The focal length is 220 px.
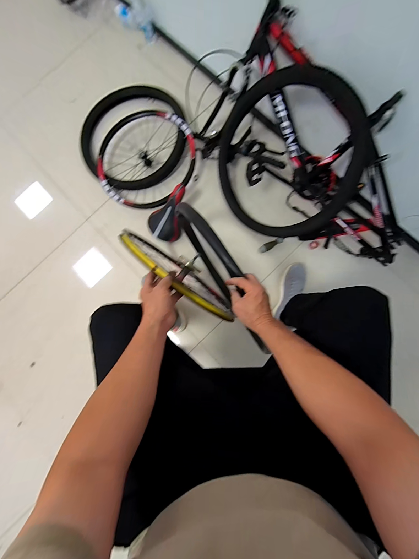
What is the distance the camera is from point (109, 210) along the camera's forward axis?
101.1 cm

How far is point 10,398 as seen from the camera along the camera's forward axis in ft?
3.206

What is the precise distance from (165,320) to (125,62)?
1.426 m

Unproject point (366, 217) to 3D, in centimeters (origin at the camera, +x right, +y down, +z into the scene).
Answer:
(60.4, -24.0, 83.8)

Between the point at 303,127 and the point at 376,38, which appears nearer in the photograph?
the point at 376,38

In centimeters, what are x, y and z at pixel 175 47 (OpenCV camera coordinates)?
(-17.4, -117.9, 110.5)

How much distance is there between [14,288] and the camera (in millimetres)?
1053

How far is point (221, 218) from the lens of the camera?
103.0 cm

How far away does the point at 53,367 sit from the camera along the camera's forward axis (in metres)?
0.994

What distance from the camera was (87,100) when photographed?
46.25 inches

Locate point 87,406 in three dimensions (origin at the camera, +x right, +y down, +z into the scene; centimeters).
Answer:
(-17.7, 18.4, 31.5)

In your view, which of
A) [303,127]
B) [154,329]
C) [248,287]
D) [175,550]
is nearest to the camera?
[175,550]

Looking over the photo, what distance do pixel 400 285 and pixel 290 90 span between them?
92.3 cm

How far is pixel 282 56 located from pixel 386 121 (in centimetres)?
37.1

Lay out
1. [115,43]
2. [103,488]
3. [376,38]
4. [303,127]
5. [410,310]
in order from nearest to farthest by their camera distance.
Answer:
[103,488]
[376,38]
[303,127]
[410,310]
[115,43]

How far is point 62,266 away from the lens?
102.3cm

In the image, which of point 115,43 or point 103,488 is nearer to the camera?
point 103,488

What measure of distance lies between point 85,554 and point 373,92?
115.4cm

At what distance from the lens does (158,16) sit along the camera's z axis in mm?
1021

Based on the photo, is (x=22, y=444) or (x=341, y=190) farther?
(x=22, y=444)

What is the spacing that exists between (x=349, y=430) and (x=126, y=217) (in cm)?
102.7

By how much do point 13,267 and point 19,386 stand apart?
56.5 centimetres

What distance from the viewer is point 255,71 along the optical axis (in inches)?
29.19
